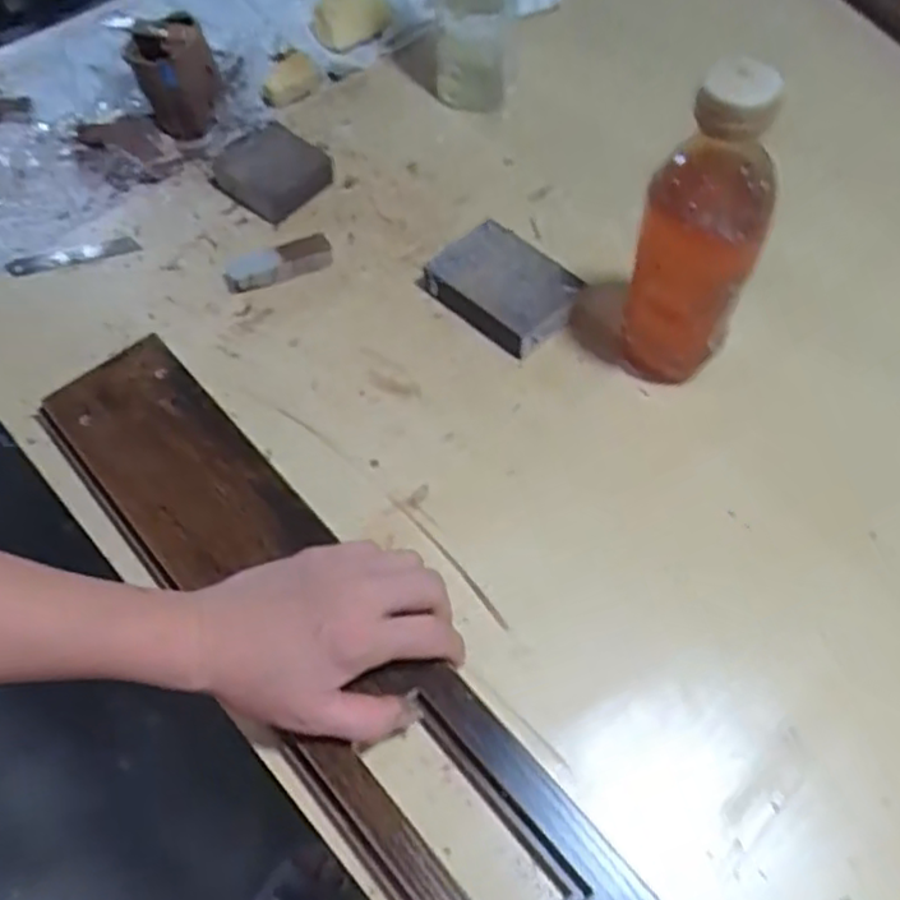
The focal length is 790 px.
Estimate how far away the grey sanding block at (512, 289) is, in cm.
56.8
